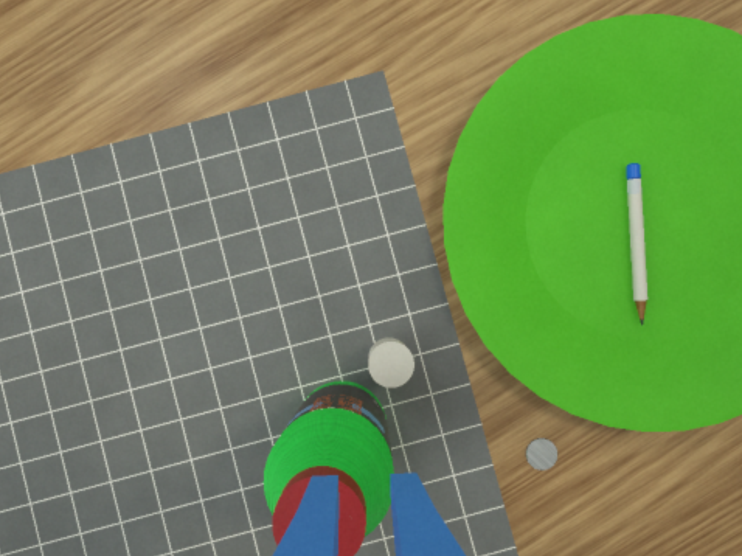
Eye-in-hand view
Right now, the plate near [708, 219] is 32.0 centimetres from the gripper tips.
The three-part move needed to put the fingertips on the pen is 15.8 centimetres to the right, 0.7 centimetres up and 23.8 centimetres forward.
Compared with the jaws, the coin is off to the right.
